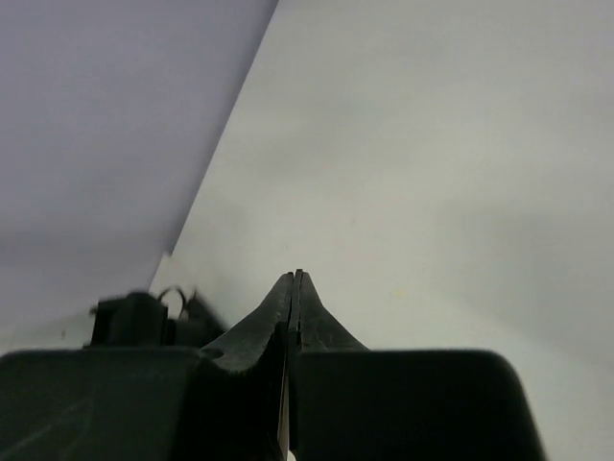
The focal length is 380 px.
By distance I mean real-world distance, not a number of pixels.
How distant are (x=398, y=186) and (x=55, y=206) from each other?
0.571 meters

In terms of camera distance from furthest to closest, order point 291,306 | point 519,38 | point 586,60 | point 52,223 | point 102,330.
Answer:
point 52,223, point 102,330, point 519,38, point 586,60, point 291,306

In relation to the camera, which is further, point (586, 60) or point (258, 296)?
point (258, 296)

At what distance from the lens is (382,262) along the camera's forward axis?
35.2 centimetres

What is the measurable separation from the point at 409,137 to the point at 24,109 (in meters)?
0.572

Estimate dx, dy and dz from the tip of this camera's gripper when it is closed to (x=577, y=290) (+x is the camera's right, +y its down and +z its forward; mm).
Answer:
(172, 16, 84)

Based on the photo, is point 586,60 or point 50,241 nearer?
point 586,60

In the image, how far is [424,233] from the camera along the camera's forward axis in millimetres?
329

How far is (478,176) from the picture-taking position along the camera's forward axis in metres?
0.308

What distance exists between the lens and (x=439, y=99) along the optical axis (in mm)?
362

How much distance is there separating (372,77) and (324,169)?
12.2cm

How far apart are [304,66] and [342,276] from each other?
358 millimetres

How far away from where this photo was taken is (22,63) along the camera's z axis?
1.815 feet

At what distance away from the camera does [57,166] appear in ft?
2.004

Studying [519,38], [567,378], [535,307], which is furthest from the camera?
[519,38]

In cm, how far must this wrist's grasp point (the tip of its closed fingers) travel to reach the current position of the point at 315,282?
26.3

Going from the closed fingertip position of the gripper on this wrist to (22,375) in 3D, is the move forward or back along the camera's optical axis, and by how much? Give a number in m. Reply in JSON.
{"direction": "back", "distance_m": 0.116}

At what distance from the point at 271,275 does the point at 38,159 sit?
436 mm

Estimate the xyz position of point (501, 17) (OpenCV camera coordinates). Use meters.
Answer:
(0.174, -0.195, 0.339)

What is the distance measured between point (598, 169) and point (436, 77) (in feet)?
0.597

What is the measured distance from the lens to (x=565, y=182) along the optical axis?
0.258m

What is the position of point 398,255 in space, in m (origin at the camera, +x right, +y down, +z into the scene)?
(0.081, 0.020, 0.341)

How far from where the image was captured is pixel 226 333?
0.292ft

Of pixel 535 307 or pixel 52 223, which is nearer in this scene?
pixel 535 307

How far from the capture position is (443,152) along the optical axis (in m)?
0.340

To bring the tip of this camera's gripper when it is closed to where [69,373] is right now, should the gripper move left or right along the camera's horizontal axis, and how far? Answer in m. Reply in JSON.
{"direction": "left", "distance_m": 0.016}

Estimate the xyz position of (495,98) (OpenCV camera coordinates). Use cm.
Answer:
(15.8, -11.4, 31.8)
